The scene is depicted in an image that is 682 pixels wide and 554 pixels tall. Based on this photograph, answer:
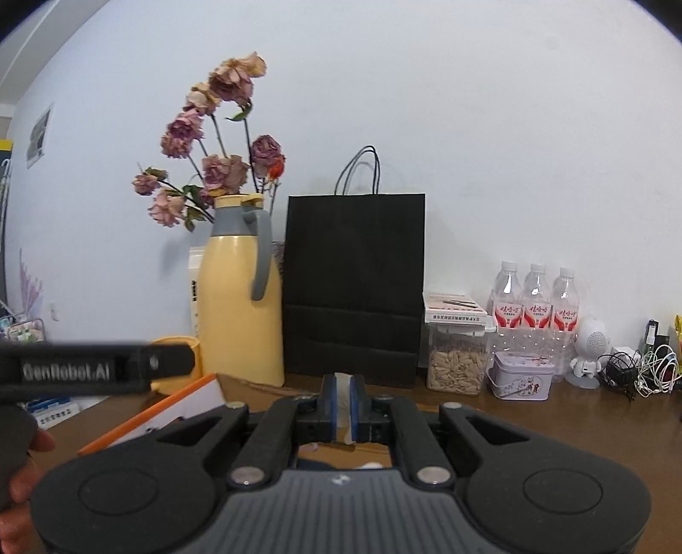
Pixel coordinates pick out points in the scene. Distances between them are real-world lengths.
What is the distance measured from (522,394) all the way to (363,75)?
713 mm

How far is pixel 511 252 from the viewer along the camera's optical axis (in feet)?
1.82

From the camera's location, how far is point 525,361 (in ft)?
1.55

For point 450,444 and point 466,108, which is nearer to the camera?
point 450,444

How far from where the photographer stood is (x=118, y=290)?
0.87 metres

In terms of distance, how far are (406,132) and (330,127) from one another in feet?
0.53

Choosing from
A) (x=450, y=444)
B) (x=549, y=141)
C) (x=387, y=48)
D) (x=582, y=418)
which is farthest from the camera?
(x=387, y=48)

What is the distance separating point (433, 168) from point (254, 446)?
2.035 ft

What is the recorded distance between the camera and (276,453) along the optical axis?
6.5 cm

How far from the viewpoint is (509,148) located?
51.4cm

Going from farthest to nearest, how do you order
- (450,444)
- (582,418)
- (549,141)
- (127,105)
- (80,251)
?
1. (80,251)
2. (127,105)
3. (549,141)
4. (582,418)
5. (450,444)

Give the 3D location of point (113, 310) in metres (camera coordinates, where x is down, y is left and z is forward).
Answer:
(0.012, 0.799, 0.897)

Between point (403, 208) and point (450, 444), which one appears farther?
point (403, 208)

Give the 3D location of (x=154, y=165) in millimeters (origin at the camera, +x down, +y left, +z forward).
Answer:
(-419, 558, 750)

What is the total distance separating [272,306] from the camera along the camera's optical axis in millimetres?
476

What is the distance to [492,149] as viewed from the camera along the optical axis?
524 millimetres

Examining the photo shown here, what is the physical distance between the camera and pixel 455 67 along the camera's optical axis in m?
0.50

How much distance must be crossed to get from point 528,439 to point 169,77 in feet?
3.76

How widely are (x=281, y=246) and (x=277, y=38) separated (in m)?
0.58

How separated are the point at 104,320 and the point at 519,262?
128.3 centimetres

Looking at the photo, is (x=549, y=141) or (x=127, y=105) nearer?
(x=549, y=141)

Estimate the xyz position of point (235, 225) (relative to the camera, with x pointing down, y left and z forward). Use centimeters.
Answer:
(-12.2, 15.9, 44.3)

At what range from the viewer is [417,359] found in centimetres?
52.1
